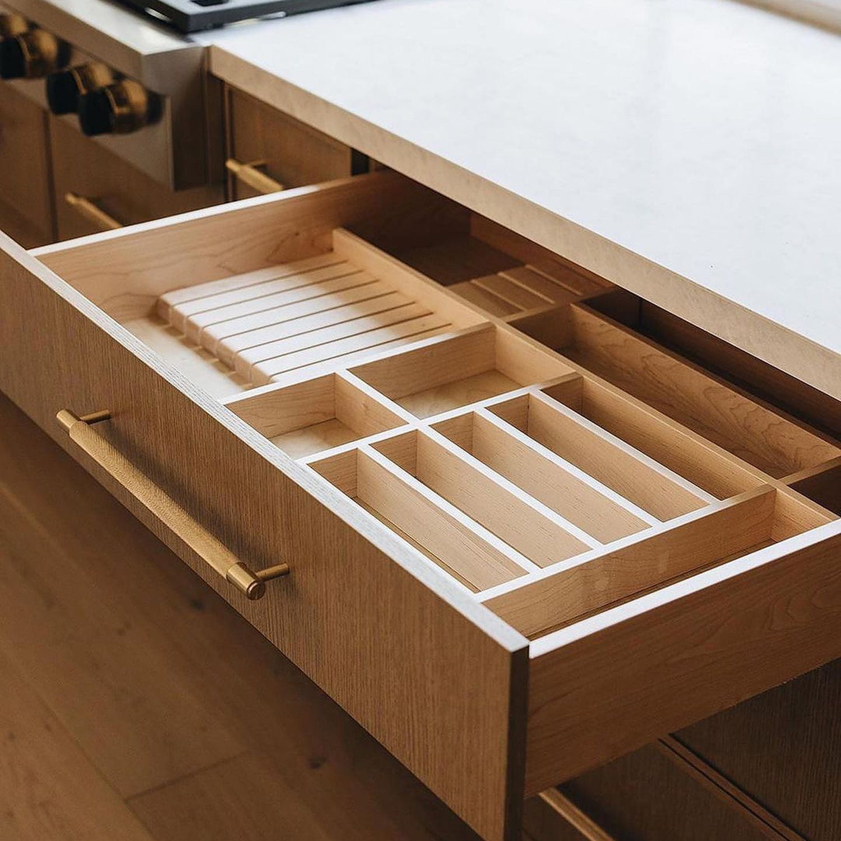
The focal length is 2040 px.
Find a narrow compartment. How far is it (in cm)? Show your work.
Pixel: (657, 558)
Endpoints: (503, 617), (808, 506)
Span in the image = √((808 − 503)² + (617 − 506)²) = 325 px
True span ≈ 30.4 cm
Distance = focal length × true span ÷ span in the image = 2040 × 30.4 ÷ 325 = 190.8 cm
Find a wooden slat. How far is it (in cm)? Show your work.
Pixel: (347, 346)
Endpoints: (253, 373), (443, 318)
Span in the image = √((443 − 253)² + (373 − 318)²) = 198 px
True span ≈ 22.3 cm
Distance = focal length × true span ÷ span in the image = 2040 × 22.3 ÷ 198 = 229.8 cm
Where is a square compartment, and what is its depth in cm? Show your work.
Pixel: (460, 370)
Endpoints: (354, 373), (566, 365)
Span in the image = √((566 − 354)² + (373 − 365)²) = 212 px
True span ≈ 23.3 cm
Distance = focal length × true span ÷ span in the image = 2040 × 23.3 ÷ 212 = 224.2 cm
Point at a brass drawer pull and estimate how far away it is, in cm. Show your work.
Pixel: (165, 506)
Endpoints: (59, 412), (264, 592)
Span in the image = √((264 − 59)² + (592 − 412)²) = 273 px
True span ≈ 26.7 cm
Distance = focal length × true span ÷ span in the image = 2040 × 26.7 ÷ 273 = 199.5 cm
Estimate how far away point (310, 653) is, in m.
1.896
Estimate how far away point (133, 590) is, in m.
3.122
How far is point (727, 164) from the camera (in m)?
2.263
